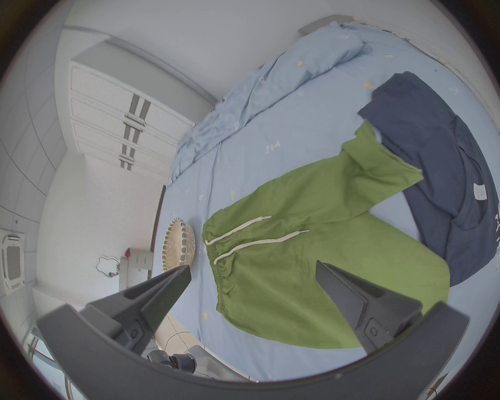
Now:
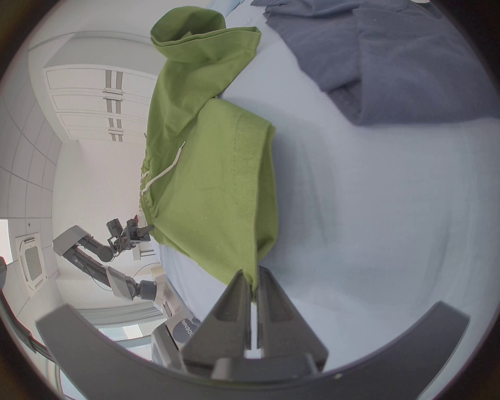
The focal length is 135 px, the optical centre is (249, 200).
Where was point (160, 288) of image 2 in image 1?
[200, 363]
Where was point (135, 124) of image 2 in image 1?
[150, 159]
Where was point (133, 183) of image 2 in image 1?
[133, 215]
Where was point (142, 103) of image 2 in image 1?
[163, 140]
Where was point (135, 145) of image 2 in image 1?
[143, 178]
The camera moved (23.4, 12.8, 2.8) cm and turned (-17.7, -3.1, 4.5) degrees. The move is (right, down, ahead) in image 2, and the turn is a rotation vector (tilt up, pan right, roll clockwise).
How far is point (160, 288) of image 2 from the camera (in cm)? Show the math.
In image 1: (200, 363)
Lens distortion: too large to triangulate
Depth by eye ≈ 40.3 cm
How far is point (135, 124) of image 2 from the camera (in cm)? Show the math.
In image 1: (150, 159)
Lens distortion: too large to triangulate
Depth by eye ≈ 134.2 cm
